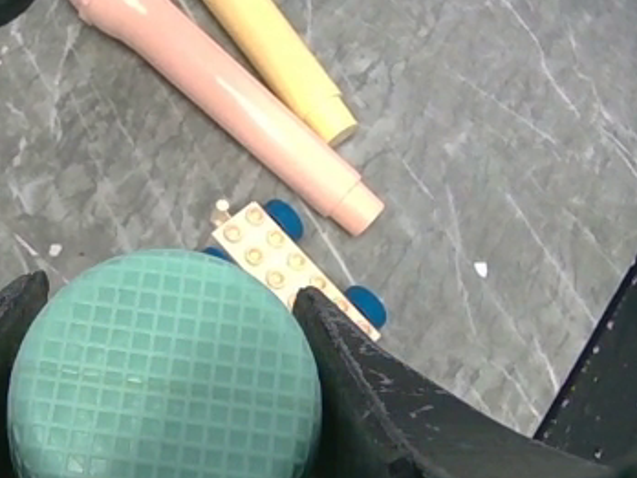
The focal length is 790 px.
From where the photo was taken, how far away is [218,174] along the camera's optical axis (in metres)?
0.450

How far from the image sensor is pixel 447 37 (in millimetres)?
552

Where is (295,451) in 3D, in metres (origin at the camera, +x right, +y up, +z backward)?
(-0.003, -0.024, -0.091)

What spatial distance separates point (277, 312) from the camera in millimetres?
97

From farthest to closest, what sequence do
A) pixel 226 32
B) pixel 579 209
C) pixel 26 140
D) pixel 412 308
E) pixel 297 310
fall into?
pixel 579 209
pixel 226 32
pixel 412 308
pixel 26 140
pixel 297 310

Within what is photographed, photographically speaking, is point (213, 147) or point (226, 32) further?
point (226, 32)

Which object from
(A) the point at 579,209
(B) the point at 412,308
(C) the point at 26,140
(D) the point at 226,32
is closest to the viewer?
(C) the point at 26,140

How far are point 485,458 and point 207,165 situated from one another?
0.388m

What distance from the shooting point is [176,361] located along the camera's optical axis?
3.56 inches

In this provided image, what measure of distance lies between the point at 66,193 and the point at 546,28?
0.366m

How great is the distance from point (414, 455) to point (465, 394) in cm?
38.0

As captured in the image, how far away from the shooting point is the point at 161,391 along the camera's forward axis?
0.292ft

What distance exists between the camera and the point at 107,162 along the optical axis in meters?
0.430

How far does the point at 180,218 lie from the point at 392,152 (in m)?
0.144

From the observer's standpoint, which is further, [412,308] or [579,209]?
[579,209]

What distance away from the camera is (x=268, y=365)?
0.306 feet

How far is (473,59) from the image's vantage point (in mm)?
551

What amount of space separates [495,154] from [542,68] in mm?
90

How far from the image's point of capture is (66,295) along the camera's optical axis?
0.094 m

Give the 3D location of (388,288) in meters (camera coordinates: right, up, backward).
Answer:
(0.038, -0.027, -0.455)

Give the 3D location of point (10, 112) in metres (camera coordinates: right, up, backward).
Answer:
(-0.173, 0.071, -0.423)

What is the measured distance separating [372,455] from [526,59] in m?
0.527

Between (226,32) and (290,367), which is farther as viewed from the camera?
(226,32)
